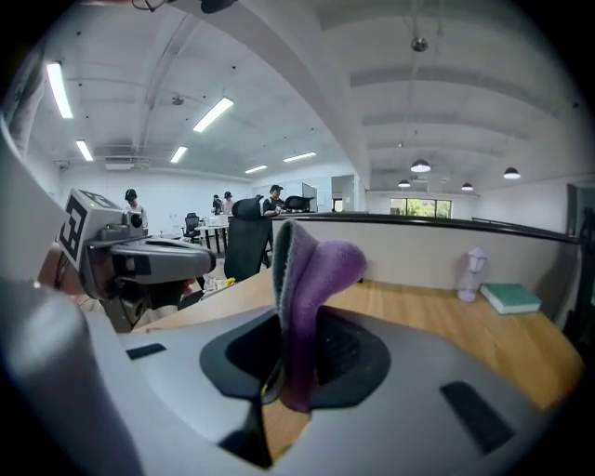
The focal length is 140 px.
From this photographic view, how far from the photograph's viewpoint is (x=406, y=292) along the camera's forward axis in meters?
0.40

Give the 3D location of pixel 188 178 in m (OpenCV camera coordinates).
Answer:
(-4.114, -2.189, 4.299)

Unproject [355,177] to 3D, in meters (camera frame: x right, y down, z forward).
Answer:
(1.987, -1.995, 4.351)

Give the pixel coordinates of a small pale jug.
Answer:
[474, 274]

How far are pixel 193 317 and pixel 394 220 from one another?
723mm

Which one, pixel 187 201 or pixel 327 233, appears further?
pixel 187 201

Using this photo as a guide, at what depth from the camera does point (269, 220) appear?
0.87 metres

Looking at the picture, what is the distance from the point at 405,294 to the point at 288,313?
520mm

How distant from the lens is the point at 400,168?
4.49m

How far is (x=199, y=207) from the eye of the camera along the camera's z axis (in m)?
4.70

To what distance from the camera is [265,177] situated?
5.42 meters

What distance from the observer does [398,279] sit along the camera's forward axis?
1.512ft

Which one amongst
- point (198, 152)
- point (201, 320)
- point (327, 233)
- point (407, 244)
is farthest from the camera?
point (198, 152)

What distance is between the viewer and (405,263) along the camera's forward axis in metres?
0.44

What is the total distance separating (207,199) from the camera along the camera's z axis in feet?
16.19

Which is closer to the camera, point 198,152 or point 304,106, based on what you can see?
point 304,106

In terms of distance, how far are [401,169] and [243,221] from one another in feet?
20.39

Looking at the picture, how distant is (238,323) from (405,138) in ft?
17.31
